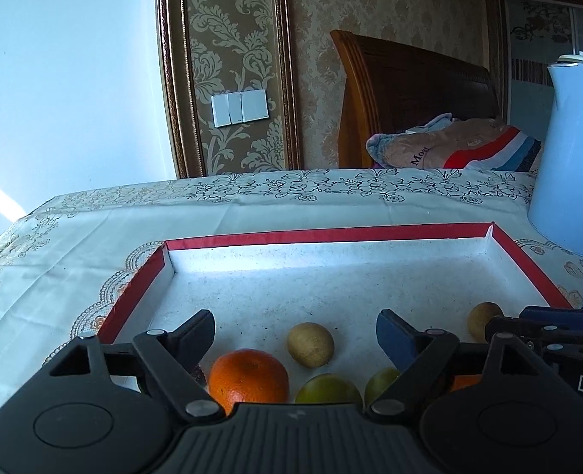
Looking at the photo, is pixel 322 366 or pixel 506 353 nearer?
pixel 506 353

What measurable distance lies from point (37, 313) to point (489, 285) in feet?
1.421

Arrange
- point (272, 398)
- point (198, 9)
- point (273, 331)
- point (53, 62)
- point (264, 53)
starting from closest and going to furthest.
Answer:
point (272, 398)
point (273, 331)
point (53, 62)
point (198, 9)
point (264, 53)

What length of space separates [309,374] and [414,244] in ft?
0.506

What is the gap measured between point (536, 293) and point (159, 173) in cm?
85.2

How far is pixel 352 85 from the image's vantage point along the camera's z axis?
3.395 feet

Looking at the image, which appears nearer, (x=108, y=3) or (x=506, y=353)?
(x=506, y=353)

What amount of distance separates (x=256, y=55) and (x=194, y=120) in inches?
10.82

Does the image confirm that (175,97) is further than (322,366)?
Yes

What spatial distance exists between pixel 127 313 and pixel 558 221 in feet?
1.491

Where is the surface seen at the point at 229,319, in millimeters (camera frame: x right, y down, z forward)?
(-47, 63, 234)

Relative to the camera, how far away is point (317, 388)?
0.469ft

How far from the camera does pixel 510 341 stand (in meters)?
0.077

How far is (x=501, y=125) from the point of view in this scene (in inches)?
59.12

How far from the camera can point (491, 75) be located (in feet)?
6.654

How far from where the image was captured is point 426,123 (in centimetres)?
132.7

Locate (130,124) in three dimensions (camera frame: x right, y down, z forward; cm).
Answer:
(-42.0, -29.2, 71.6)

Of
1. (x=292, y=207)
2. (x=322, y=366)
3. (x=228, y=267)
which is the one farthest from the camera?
(x=292, y=207)

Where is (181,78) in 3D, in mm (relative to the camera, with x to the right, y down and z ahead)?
(-282, -405, 706)

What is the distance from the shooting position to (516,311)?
0.204 meters

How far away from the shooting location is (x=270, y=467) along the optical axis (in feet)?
0.139

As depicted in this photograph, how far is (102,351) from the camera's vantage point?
0.271ft

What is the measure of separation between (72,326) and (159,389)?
9.10 inches
